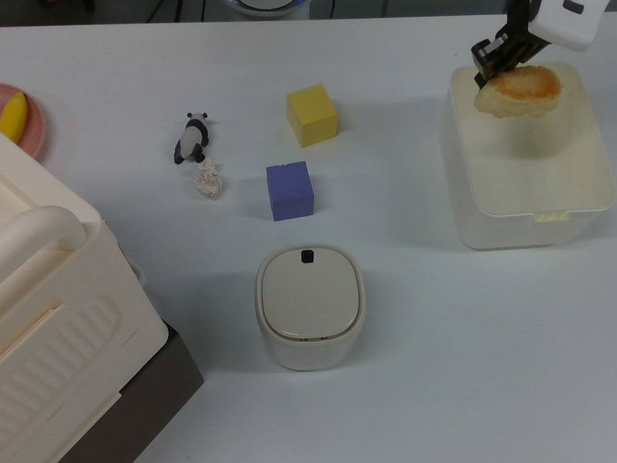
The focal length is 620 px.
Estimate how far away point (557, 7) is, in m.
0.614
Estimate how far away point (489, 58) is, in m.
0.729
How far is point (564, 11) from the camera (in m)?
0.614
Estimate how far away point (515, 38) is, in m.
0.717
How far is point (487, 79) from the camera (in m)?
0.812
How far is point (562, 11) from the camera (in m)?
0.614
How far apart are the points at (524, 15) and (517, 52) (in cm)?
5.9
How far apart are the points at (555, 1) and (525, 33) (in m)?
0.086
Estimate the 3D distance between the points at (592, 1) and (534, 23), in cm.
6.0
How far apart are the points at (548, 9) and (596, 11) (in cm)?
5.1
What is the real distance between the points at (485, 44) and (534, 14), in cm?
11.9
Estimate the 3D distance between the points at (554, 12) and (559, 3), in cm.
1.1
